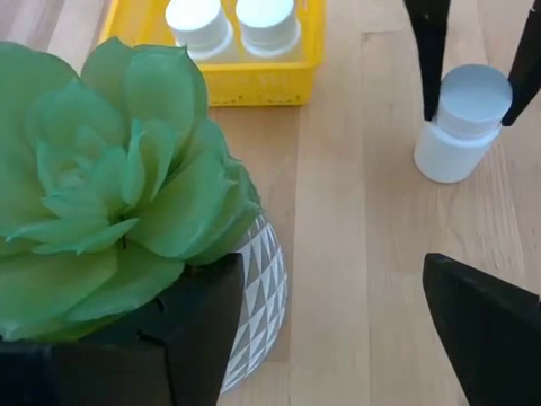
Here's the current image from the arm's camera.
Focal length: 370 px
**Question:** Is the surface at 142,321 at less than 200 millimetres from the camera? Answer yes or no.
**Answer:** yes

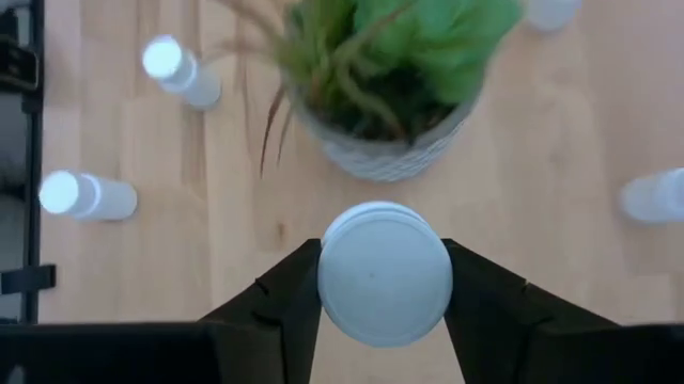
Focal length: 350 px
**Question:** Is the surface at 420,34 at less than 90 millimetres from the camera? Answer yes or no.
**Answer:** no

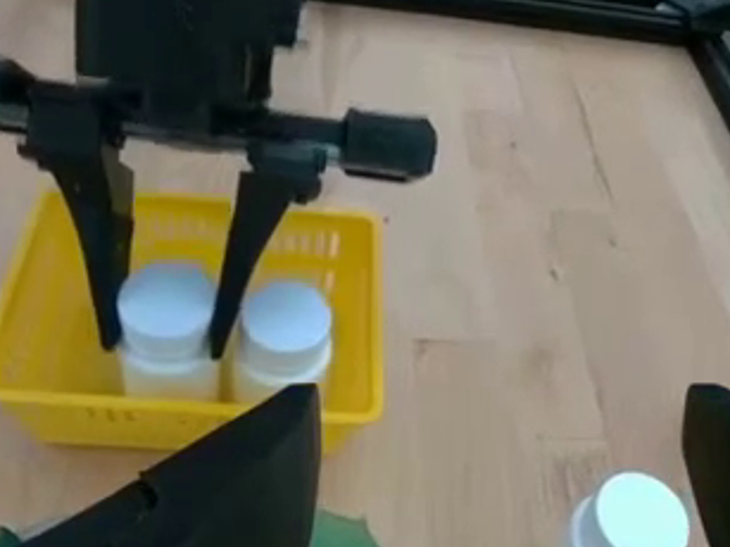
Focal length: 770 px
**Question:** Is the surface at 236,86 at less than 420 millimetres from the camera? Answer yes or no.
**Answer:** yes

